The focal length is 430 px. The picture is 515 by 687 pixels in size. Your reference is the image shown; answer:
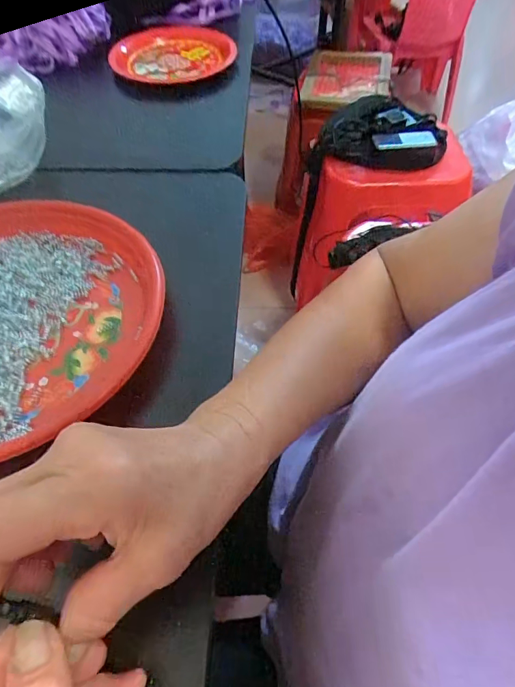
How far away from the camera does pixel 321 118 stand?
105.8 centimetres

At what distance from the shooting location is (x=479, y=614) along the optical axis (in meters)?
0.161

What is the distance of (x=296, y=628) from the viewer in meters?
0.328

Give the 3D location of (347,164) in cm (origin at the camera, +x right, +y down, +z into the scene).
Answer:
(18.9, -37.6, 90.7)

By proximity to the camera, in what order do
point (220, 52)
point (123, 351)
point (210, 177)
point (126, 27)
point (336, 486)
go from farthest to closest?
point (126, 27), point (220, 52), point (210, 177), point (123, 351), point (336, 486)

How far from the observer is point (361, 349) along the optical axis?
0.306 metres

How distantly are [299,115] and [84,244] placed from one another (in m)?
0.840

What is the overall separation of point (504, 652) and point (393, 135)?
37.73 inches

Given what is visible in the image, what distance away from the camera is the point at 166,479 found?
0.180 m

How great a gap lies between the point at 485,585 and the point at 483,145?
1421mm

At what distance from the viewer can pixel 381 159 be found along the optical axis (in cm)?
90.8

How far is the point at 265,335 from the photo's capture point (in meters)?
1.220

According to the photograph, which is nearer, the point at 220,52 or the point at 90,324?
the point at 90,324

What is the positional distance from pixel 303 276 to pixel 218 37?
592 mm

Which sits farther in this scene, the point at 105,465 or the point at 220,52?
the point at 220,52

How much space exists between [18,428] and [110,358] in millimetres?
74

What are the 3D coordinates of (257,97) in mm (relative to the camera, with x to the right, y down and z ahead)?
(1, -973, 1708)

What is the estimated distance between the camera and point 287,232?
4.202 feet

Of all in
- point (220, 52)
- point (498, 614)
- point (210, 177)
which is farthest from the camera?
point (220, 52)

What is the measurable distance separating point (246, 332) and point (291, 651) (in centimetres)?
90.9

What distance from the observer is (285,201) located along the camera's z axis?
1188mm

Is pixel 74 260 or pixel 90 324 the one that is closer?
pixel 90 324

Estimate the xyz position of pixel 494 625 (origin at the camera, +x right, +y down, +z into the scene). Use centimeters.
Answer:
(8.6, 10.2, 15.7)
